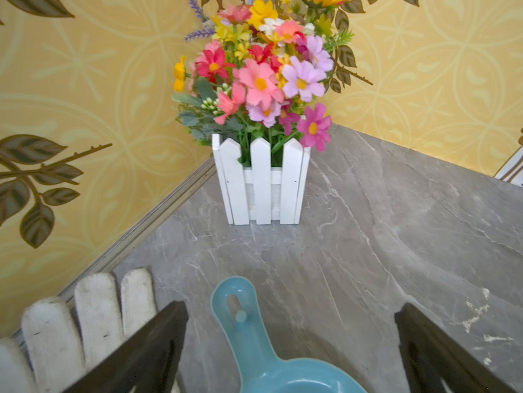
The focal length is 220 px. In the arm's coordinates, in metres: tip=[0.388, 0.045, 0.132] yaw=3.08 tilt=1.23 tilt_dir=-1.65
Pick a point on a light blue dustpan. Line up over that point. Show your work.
Light blue dustpan: pixel (268, 374)
Going straight down, the gripper lands at: (278, 358)
Error right in the picture ≈ -0.006 m
Error up in the picture ≈ -0.008 m
Picture right, in the arm's axes = (cos(yaw), sin(yaw)) = (cos(3.08), sin(3.08)) = (-0.998, 0.062)
Picture up, in the arm's axes = (-sin(yaw), cos(yaw)) = (-0.062, -0.998)
Move = error right * picture right + error up * picture up = -0.006 * (-0.998, 0.062) + (-0.008) * (-0.062, -0.998) = (0.006, 0.008) m
Target = tip + move = (0.388, 0.045) + (0.006, 0.008) = (0.394, 0.053) m
Length of the move = sqrt(0.006^2 + 0.008^2) = 0.010 m
Lined up before the move (within 0.02 m)? 0.010 < 0.02, so yes
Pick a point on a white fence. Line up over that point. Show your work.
White fence: pixel (262, 190)
Going straight down, the gripper lands at: (278, 358)
Error right in the picture ≈ -0.021 m
Error up in the picture ≈ 0.134 m
Picture right, in the arm's axes = (cos(yaw), sin(yaw)) = (cos(3.08), sin(3.08)) = (-0.998, 0.062)
Picture up, in the arm's axes = (-sin(yaw), cos(yaw)) = (-0.062, -0.998)
Move = error right * picture right + error up * picture up = -0.021 * (-0.998, 0.062) + 0.134 * (-0.062, -0.998) = (0.013, -0.135) m
Target = tip + move = (0.388, 0.045) + (0.013, -0.135) = (0.401, -0.090) m
Length of the move = sqrt(0.013^2 + (-0.135)^2) = 0.136 m
Lined up before the move (within 0.02 m)? 0.136 >= 0.02, so no
